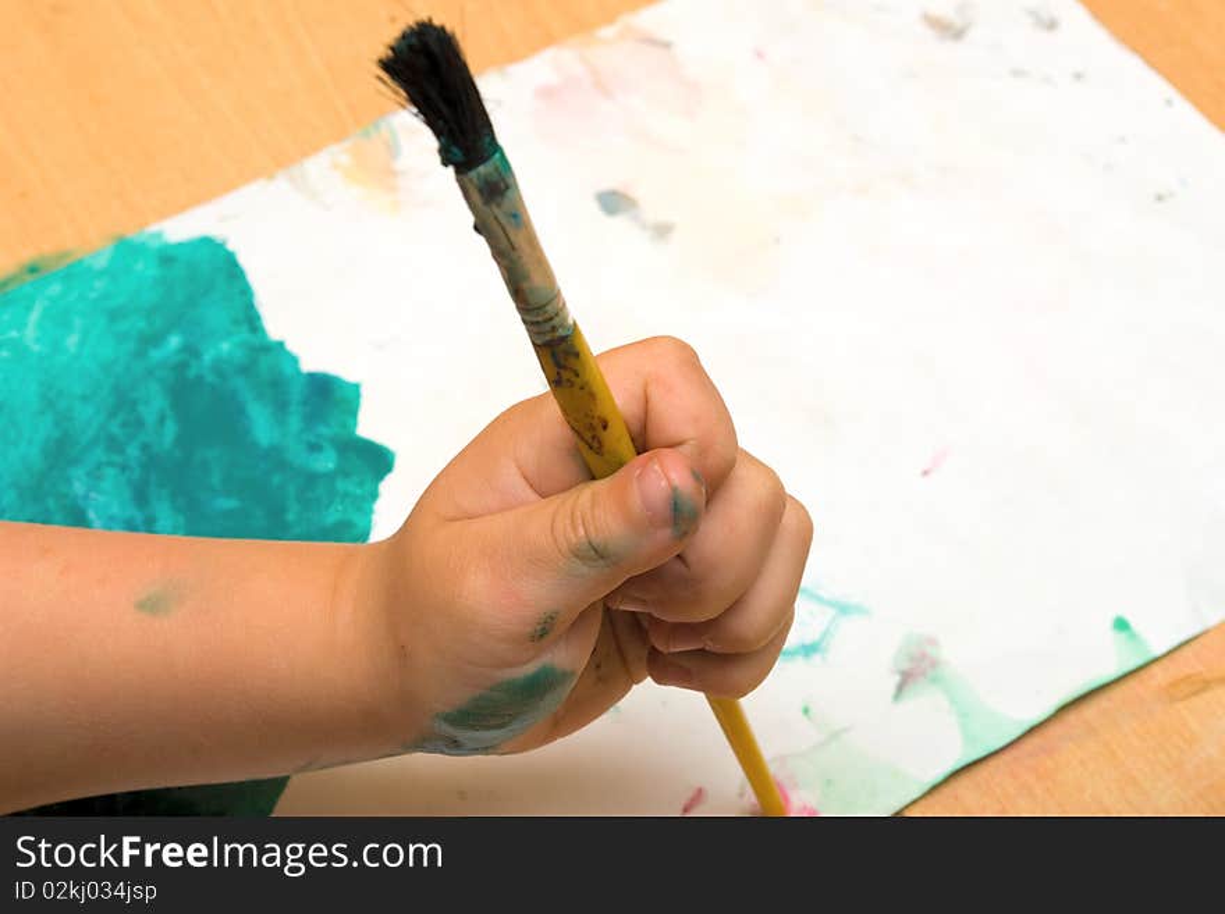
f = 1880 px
What is the distance between the camera and the paintbrush at (535,287)?
Answer: It's roughly 378 mm from the lens.
